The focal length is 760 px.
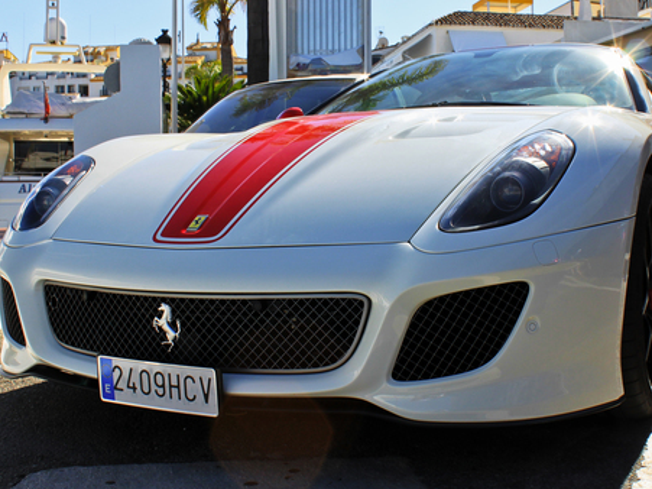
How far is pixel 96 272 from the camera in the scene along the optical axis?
6.36 ft

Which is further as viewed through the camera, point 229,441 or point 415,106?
point 415,106

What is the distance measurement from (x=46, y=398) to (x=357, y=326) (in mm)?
1375

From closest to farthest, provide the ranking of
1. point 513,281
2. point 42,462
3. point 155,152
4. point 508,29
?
1. point 513,281
2. point 42,462
3. point 155,152
4. point 508,29

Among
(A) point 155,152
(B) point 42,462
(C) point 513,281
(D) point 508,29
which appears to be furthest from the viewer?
(D) point 508,29

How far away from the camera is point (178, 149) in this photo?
8.68 ft

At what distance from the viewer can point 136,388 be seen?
186cm

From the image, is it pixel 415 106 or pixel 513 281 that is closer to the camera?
pixel 513 281

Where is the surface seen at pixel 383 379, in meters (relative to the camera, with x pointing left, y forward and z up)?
(-0.13, 1.73, -0.31)

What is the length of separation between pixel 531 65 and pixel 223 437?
6.39ft

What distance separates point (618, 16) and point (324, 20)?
57.1ft

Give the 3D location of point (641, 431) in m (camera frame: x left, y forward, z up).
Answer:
(-0.89, 2.13, -0.53)

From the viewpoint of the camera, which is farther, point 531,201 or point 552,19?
point 552,19

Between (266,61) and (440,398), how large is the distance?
9.90 meters

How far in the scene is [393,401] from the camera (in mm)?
1720

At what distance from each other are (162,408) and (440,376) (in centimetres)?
67

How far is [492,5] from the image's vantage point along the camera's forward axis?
149ft

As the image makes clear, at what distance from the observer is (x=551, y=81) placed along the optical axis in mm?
2929

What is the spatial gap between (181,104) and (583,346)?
19.1 meters

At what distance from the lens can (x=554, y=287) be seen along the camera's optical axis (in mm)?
1716

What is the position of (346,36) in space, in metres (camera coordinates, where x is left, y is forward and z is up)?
(-0.33, 12.05, 3.34)

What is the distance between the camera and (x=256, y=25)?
1091 centimetres

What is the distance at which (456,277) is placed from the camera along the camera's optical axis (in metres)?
1.69
